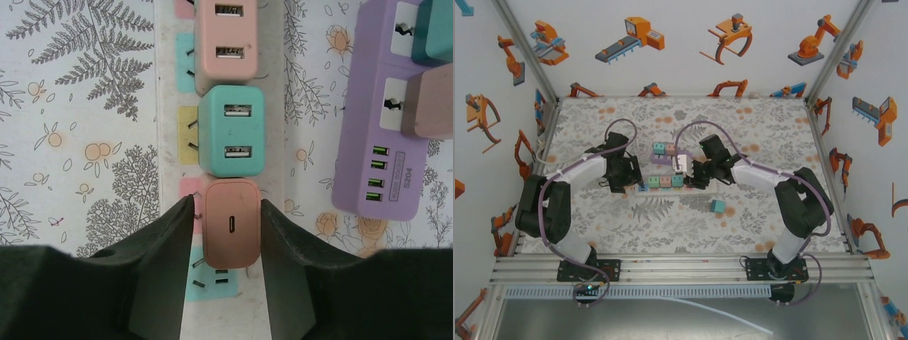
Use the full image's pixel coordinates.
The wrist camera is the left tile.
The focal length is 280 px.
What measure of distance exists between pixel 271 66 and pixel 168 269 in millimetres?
133

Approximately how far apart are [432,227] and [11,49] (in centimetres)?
33.6

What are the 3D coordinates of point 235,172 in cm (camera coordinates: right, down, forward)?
(0.3, 0.1, 12.3)

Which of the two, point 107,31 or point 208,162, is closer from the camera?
point 208,162

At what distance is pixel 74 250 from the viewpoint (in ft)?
0.609

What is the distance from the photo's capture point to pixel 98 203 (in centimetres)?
18.6

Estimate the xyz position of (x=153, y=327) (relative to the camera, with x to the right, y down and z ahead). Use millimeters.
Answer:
(-20, 43, 76)

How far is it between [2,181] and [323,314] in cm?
20.3

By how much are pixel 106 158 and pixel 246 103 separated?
0.112m

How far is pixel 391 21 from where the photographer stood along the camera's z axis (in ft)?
0.592

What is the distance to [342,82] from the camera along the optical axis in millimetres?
210

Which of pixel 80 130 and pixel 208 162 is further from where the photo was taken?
pixel 80 130

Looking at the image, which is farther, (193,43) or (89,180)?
(89,180)

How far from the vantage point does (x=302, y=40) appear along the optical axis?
0.203m

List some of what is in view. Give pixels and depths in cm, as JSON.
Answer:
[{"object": "brown plug", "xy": [232, 227], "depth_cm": 12.7}, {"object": "purple power strip", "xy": [382, 163], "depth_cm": 18.8}, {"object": "teal plug", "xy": [230, 130], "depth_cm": 12.1}, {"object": "white power strip", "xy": [167, 93], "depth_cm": 16.0}, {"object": "pink plug", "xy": [226, 35], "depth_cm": 11.9}]

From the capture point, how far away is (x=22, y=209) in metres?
0.179

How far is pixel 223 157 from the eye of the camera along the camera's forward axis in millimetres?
121

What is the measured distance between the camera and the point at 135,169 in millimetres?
189
